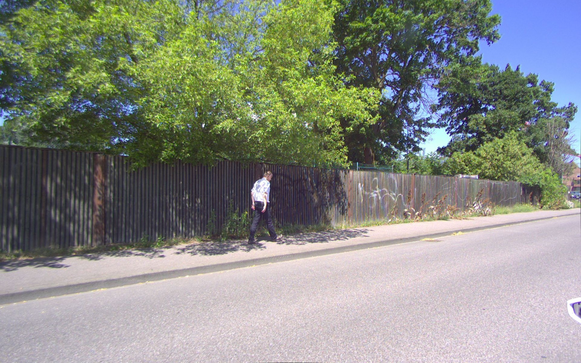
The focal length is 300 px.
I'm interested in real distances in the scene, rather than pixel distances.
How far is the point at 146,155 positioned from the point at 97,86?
253cm

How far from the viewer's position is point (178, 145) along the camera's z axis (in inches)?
293

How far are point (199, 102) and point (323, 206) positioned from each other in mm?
6334

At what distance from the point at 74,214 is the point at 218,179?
10.9ft

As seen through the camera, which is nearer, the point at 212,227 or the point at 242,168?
the point at 212,227

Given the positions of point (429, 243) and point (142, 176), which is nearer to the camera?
point (142, 176)

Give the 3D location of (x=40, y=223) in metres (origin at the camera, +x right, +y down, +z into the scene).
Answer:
(-5.14, 0.77, 6.07)

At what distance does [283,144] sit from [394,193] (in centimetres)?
720

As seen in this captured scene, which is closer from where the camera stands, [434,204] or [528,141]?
[434,204]

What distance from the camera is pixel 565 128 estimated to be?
29.6 metres

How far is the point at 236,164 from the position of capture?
8561 millimetres

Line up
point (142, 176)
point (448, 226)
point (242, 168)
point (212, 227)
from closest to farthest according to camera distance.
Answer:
point (142, 176) < point (212, 227) < point (242, 168) < point (448, 226)

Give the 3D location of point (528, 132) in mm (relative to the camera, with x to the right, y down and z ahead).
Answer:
(23545, -4911, 29744)

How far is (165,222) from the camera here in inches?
292

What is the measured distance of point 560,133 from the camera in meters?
34.3

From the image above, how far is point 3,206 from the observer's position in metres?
5.74

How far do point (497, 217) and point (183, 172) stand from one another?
48.6 ft

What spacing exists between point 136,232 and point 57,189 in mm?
1780

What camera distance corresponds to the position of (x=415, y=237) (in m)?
9.36

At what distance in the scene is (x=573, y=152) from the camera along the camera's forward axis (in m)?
33.1

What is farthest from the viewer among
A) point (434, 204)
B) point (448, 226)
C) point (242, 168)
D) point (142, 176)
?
point (434, 204)

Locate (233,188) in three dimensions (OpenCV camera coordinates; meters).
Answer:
(-1.69, 0.13, 8.51)

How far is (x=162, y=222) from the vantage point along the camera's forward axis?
735 cm
